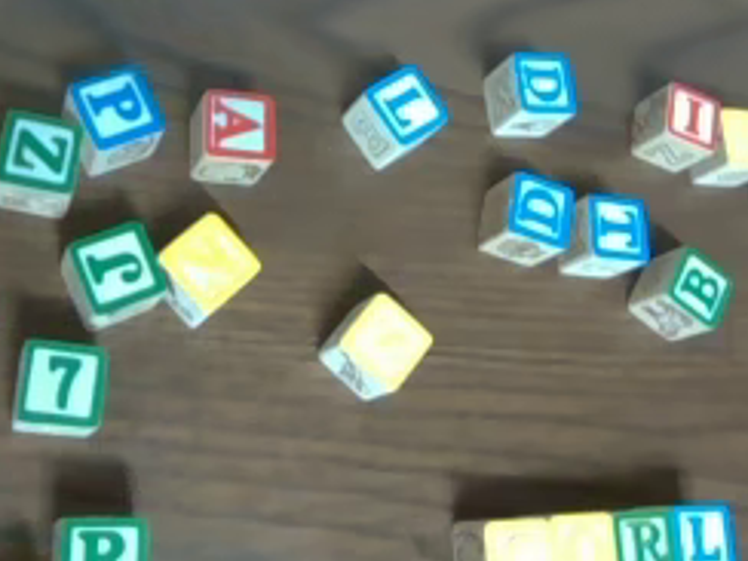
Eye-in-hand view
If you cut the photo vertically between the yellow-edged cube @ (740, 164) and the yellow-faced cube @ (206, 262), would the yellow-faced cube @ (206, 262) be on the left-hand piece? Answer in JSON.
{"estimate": "yes"}

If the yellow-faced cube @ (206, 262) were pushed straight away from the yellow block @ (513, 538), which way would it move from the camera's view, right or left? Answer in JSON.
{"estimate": "left"}

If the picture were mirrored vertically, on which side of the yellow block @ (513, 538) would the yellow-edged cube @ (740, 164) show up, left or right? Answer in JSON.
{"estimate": "right"}

